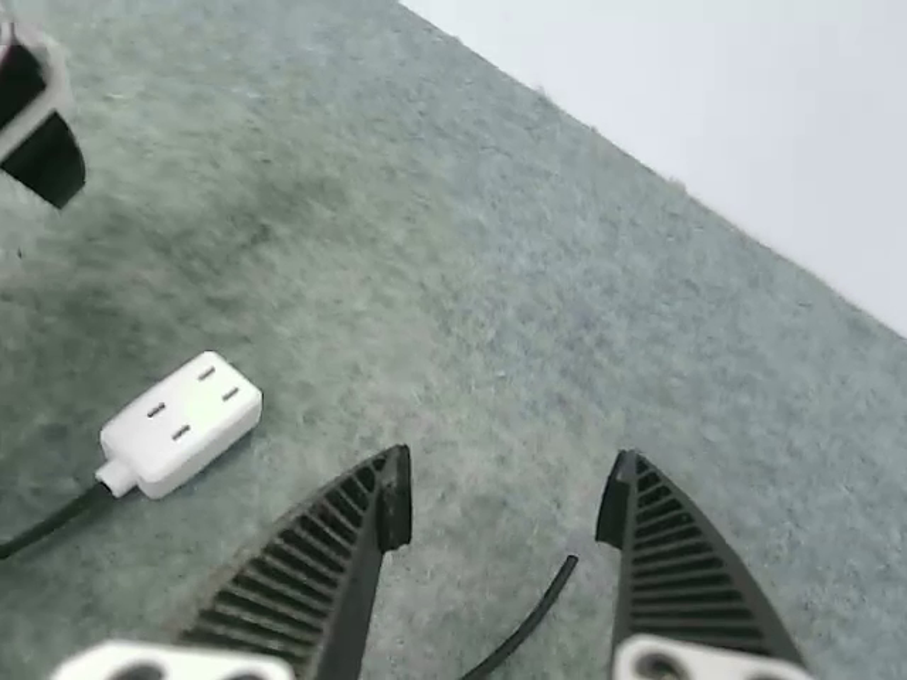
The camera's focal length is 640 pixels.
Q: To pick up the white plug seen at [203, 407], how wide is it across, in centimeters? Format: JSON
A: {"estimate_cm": 3.3}
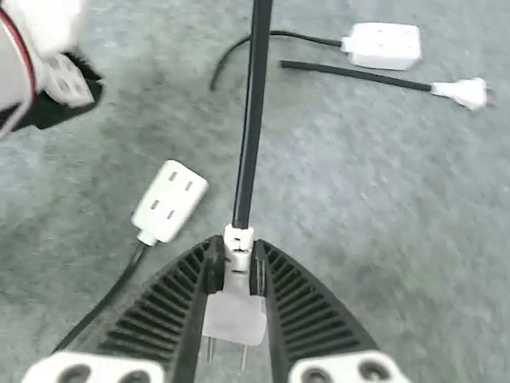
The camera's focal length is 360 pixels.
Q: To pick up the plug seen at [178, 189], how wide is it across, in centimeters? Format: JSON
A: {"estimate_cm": 3.2}
